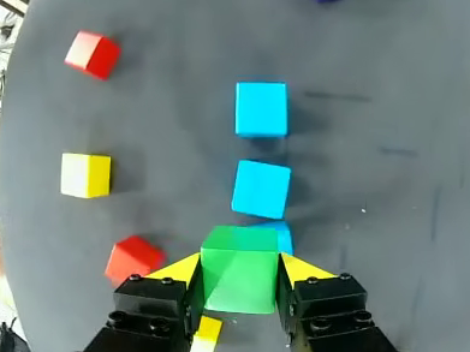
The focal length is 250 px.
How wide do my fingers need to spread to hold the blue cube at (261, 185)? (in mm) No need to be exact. 30 millimeters
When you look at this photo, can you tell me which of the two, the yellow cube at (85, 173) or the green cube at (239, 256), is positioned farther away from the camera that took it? the yellow cube
